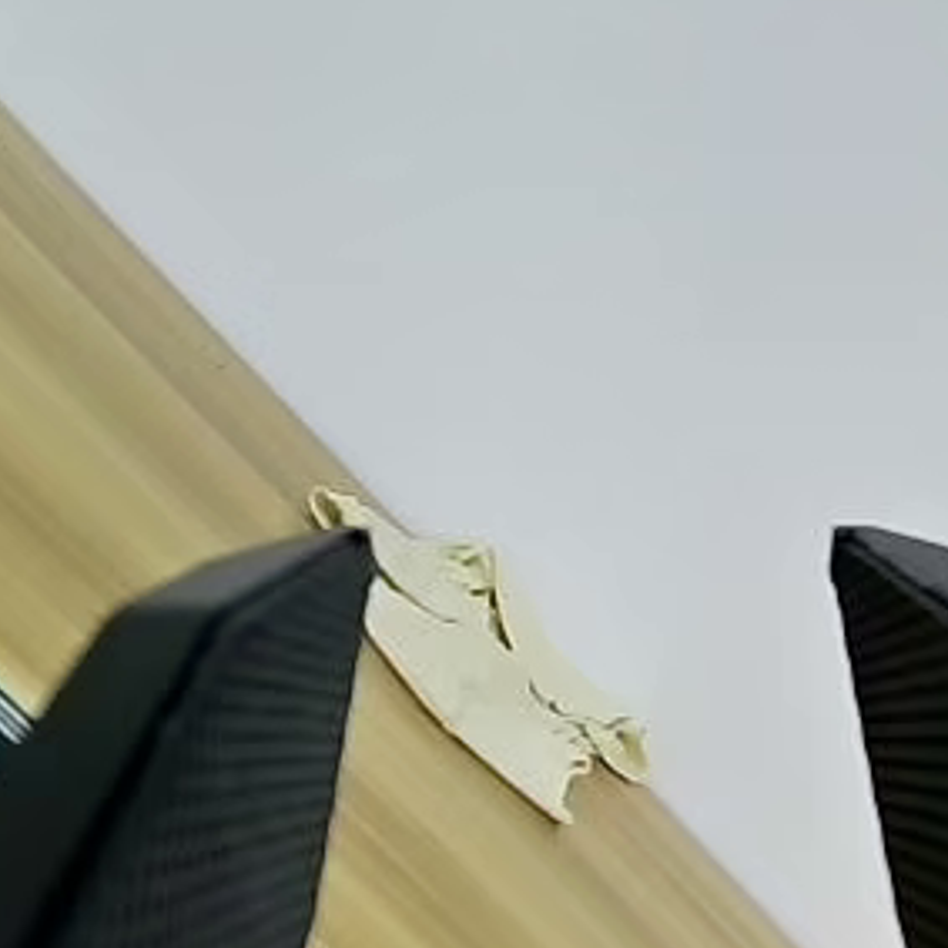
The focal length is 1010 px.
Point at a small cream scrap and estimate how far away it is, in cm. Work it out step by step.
Pixel: (477, 654)
Endpoints: (340, 491), (581, 774)
Size in pixels = √((581 - 340)² + (774 - 491)²) = 372 px
Actual size ≈ 22.1 cm
Distance from the camera = focal length × actual size / size in pixels = 1010 × 22.1 / 372 = 60.0 cm
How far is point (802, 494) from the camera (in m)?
0.64
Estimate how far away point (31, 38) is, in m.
0.58
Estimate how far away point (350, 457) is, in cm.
63.4
